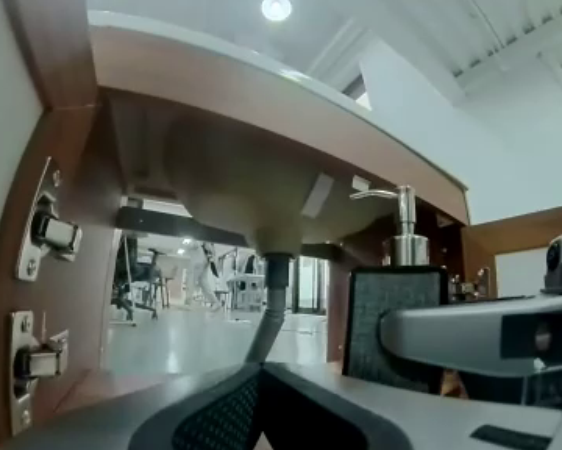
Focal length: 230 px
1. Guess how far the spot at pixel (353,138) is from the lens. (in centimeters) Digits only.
24.4
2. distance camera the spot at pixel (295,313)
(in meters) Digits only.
4.646
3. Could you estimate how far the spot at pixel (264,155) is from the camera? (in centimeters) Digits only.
27.1
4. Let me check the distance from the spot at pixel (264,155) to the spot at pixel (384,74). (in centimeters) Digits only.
410.7
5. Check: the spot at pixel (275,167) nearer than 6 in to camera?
no
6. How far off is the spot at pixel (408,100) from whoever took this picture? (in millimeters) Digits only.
2865
